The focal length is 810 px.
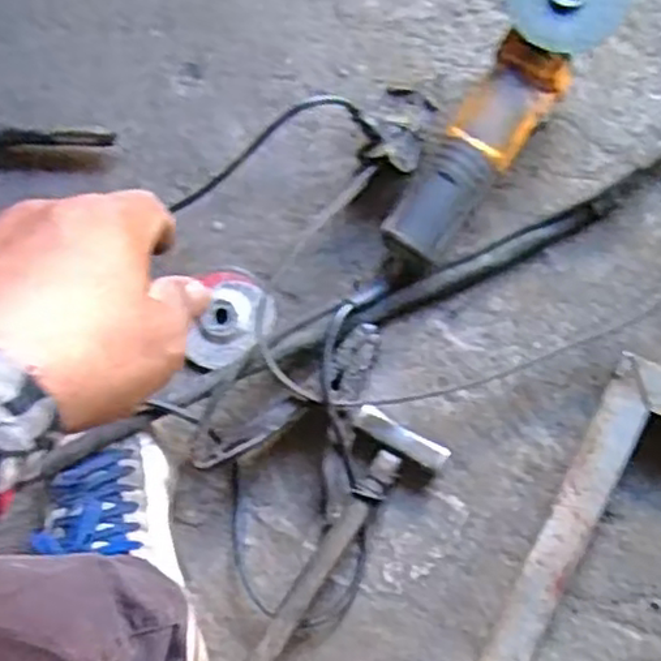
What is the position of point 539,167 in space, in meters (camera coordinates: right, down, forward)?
(0.192, -0.148, 0.755)

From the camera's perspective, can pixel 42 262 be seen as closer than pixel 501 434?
Yes

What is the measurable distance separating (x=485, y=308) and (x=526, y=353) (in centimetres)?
5.5

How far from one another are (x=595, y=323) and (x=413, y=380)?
0.548 feet

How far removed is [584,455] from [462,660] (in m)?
0.202

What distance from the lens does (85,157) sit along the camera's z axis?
79.9 centimetres

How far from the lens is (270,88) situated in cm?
80.0

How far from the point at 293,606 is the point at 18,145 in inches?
18.84

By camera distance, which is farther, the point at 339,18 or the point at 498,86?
the point at 339,18

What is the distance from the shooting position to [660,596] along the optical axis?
640 mm

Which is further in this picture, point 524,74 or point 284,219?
point 284,219

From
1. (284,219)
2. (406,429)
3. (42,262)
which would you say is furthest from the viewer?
(284,219)

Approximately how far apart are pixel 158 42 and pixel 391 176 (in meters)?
0.267

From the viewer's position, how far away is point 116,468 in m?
0.664

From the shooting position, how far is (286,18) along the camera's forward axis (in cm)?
81.5

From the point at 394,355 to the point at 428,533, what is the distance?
15.9 centimetres

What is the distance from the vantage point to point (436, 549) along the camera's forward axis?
26.47 inches

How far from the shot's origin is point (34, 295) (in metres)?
0.258

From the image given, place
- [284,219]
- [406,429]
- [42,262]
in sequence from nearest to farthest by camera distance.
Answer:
[42,262] → [406,429] → [284,219]

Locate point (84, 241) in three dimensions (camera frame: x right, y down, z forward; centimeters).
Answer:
(-7.9, -2.7, 28.0)

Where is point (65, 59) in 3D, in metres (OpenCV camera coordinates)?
(-0.244, -0.249, 0.836)

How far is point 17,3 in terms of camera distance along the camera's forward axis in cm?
84.8

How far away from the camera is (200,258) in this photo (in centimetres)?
78.2
